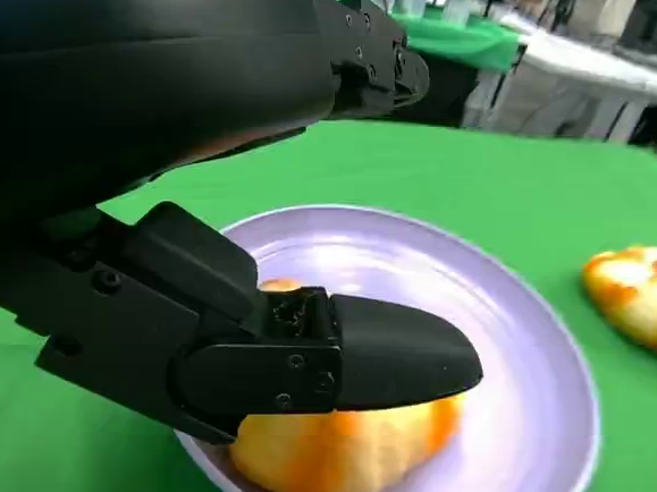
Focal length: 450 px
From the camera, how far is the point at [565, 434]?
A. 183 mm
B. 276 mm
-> A.
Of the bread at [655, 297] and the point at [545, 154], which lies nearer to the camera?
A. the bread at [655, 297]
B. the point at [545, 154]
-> A.
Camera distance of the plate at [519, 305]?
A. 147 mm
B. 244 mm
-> B.
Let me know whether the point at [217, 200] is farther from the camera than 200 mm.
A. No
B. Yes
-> B.
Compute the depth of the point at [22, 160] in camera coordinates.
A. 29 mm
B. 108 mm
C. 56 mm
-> C.
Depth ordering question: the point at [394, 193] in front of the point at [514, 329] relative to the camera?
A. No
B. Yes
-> A.
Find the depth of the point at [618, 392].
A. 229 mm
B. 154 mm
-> A.
